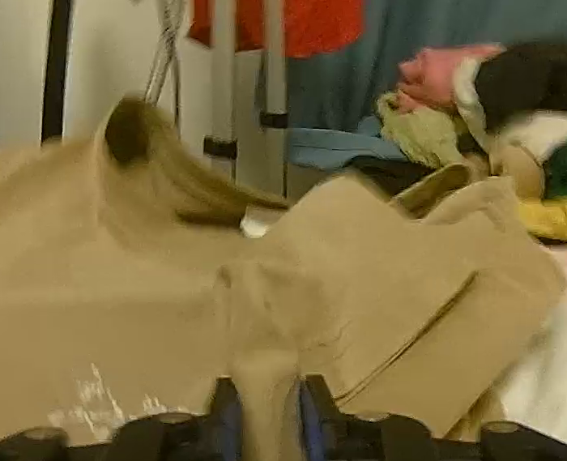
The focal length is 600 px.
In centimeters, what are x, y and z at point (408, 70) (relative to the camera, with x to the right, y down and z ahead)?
(22.4, -28.6, 104.0)

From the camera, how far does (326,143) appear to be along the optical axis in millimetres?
1073

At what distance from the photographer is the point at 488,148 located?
88.8 centimetres

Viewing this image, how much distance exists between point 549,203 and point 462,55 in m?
0.314

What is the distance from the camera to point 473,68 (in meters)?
0.918

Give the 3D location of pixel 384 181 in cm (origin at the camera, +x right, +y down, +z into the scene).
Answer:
(15.8, -7.7, 93.9)

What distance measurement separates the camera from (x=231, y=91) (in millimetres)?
831

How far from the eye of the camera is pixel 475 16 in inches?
45.53

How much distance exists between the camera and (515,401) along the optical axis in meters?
0.193

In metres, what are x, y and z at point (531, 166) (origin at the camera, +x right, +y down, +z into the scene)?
(0.351, -0.092, 0.802)

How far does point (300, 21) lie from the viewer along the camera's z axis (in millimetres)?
906

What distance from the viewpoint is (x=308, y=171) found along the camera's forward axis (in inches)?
41.68

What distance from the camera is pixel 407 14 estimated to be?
3.930 ft
